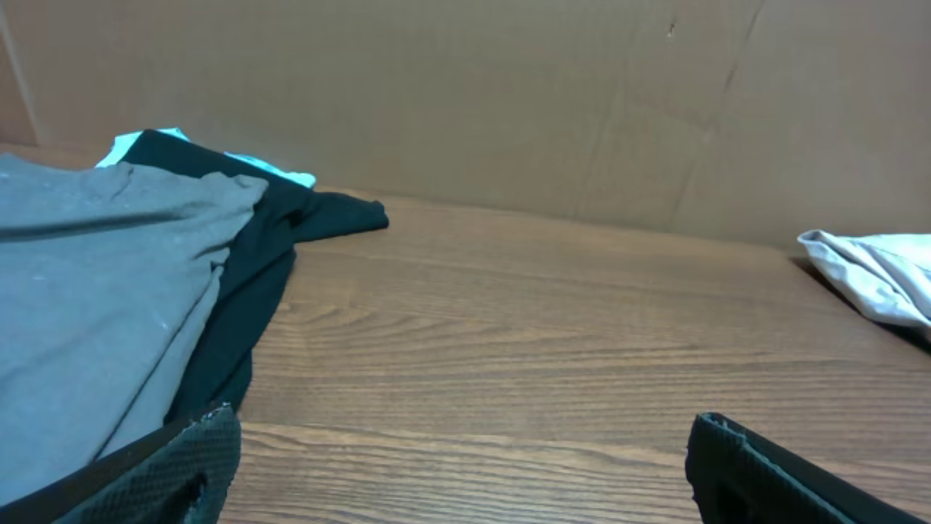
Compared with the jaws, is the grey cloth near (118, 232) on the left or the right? Left
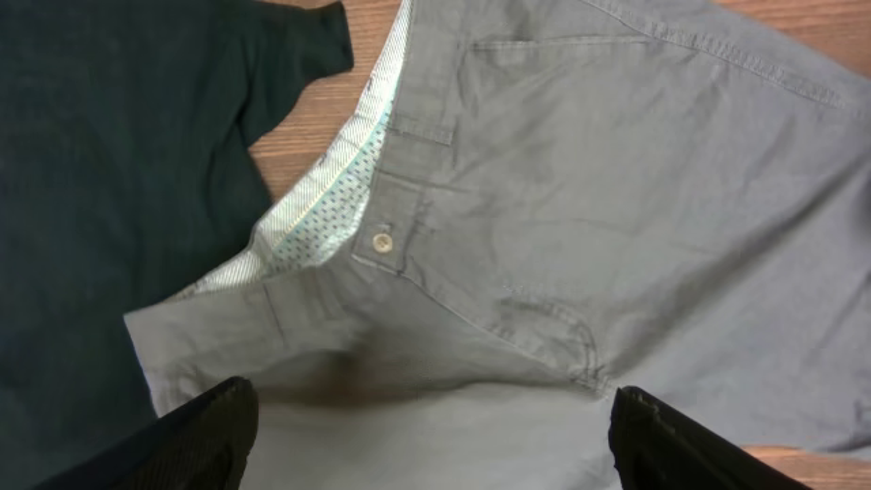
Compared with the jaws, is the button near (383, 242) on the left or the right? Left
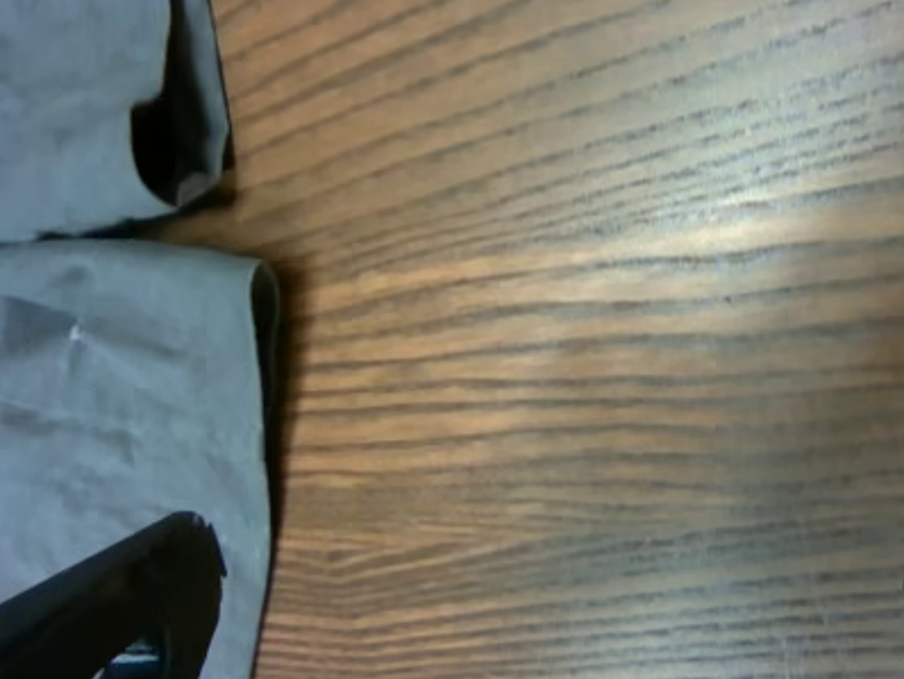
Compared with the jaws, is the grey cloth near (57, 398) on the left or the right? Left
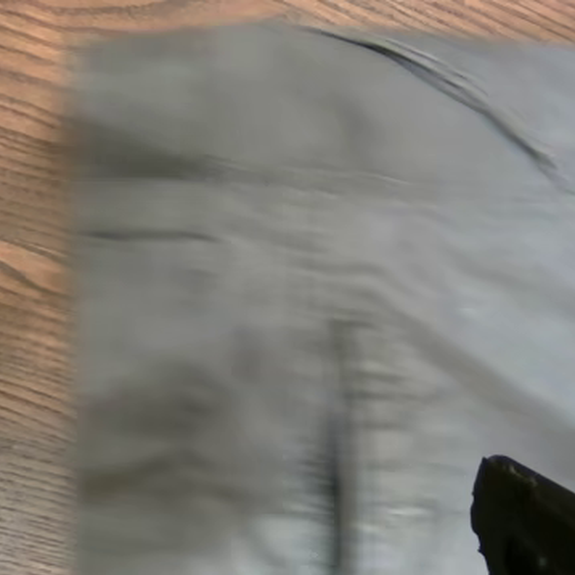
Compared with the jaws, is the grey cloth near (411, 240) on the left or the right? Right
